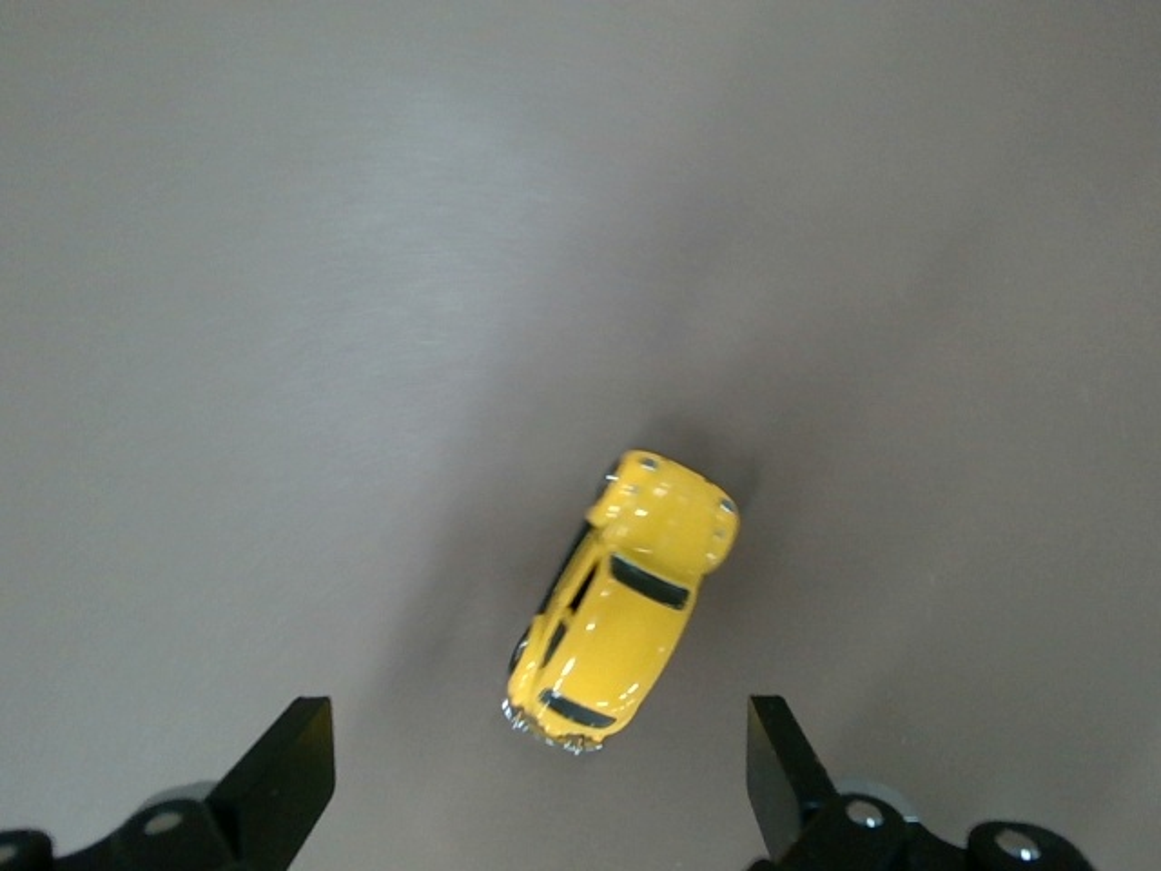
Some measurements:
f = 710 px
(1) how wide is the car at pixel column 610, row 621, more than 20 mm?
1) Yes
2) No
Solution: 1
